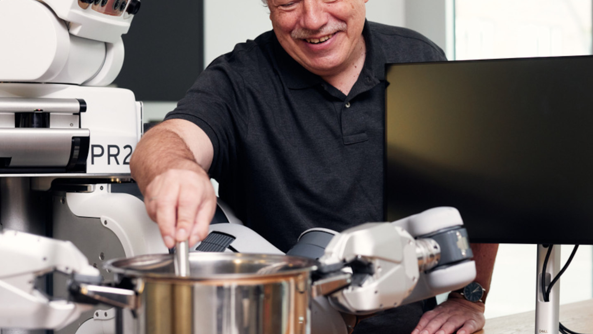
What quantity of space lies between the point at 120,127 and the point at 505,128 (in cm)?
68

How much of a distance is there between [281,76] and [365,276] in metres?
0.81

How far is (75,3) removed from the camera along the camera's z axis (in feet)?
4.44

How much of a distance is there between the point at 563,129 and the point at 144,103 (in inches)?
84.5

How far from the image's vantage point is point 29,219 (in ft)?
5.01

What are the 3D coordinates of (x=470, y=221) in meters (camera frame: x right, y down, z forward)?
(0.25, 0.08, 1.19)

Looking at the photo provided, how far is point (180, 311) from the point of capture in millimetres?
665

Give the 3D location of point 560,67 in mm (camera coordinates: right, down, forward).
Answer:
(374, -141, 1153)

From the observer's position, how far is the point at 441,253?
0.88m

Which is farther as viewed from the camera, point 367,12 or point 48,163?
point 367,12

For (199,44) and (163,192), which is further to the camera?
(199,44)

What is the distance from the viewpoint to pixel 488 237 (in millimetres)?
1177

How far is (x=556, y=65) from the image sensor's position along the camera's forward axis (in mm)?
1156

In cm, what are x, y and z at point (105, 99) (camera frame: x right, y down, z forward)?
(-33, -12, 146)

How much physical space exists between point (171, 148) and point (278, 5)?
0.42 metres

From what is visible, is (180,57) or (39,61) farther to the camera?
(180,57)

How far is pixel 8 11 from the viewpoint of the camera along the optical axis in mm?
1355

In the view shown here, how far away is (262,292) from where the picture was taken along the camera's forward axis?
0.67m

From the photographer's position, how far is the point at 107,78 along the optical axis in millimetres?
1517

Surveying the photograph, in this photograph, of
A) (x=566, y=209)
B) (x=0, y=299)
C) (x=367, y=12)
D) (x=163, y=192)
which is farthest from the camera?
(x=367, y=12)

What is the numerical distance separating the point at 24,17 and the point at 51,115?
0.16m

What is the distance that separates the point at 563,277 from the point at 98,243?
7.95 feet

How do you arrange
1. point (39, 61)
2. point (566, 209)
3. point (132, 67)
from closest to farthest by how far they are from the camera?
1. point (566, 209)
2. point (39, 61)
3. point (132, 67)
